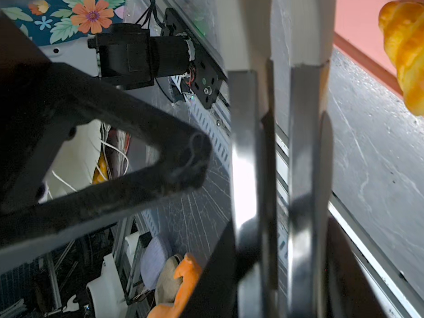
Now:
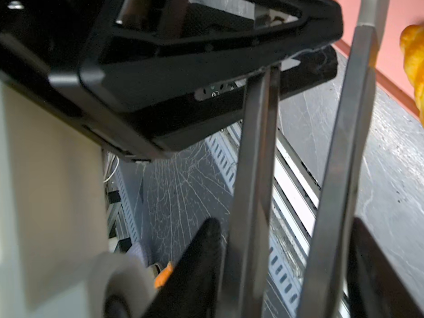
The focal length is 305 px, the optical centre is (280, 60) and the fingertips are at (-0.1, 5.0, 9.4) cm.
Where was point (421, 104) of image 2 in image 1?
[404, 87]
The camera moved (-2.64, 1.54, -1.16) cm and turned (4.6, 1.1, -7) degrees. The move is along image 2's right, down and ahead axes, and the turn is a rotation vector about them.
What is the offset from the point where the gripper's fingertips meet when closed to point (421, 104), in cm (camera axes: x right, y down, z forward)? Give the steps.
In image 1: (404, 87)
Lens distortion: small
Corrected for the turn = (404, 87) rotated by (-4.6, -1.1, 7) degrees = (393, 126)
Parallax in x = 393 - 421 = -28 px
Pixels from centre = 393 - 280 = 113 px
Depth = (focal length * move right - pixels from centre * move ahead) / parallax = (305 * (-2.64) - 113 * (-1.16)) / (-28) = (-805.2 - (-131.08)) / (-28) = -674.12 / (-28) = 24.1 cm
Right of the camera ~ 11.1 cm
Down from the camera ~ 3.3 cm
From the fingertips = (right, down, depth) - fingertips = (11.1, 3.3, 24.1) - (-0.1, 5.0, 9.4) = (11.2, -1.7, 14.7) cm
Is that point where the fingertips would close? no
